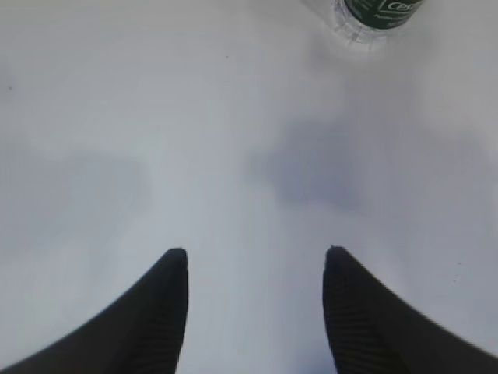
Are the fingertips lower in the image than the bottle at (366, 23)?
Yes
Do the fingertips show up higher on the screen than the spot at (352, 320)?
Yes
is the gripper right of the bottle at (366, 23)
No
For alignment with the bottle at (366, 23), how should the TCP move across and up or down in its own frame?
3 in to the right, then 3 in up
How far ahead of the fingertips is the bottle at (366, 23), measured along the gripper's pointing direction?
8 in
